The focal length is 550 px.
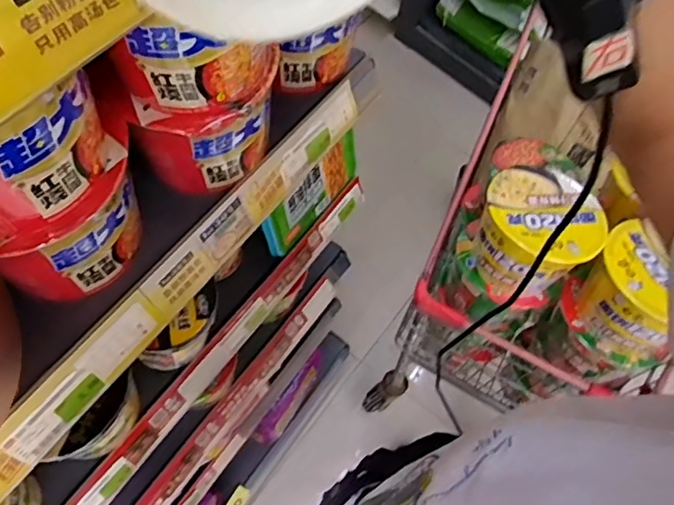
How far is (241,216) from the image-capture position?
51.4cm

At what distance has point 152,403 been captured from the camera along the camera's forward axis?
62.8 cm

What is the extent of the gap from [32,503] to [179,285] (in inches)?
11.28

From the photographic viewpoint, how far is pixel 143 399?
0.621 meters

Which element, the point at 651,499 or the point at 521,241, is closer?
the point at 651,499

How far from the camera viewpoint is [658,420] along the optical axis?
260mm

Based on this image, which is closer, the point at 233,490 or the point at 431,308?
the point at 431,308

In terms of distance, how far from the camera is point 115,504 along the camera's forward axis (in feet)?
2.437

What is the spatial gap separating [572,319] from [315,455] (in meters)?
0.879

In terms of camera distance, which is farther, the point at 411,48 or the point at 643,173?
the point at 411,48

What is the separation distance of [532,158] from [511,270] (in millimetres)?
279

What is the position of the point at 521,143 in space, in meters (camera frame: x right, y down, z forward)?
(0.288, -0.171, 0.861)

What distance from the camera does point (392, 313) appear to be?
1824 mm

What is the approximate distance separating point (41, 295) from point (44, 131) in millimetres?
172

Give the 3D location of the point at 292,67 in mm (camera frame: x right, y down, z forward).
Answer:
(-43, -178, 530)

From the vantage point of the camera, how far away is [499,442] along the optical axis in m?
0.293

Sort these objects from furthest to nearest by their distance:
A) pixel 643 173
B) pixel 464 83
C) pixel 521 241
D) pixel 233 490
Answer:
pixel 464 83 > pixel 233 490 > pixel 521 241 > pixel 643 173

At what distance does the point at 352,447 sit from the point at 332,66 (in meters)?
1.115

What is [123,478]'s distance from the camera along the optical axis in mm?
614

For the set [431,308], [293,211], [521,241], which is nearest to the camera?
[521,241]

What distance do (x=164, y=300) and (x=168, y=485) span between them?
0.459 m

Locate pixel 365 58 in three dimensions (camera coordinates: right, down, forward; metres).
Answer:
(0.031, -0.209, 0.592)

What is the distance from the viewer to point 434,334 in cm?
88.4
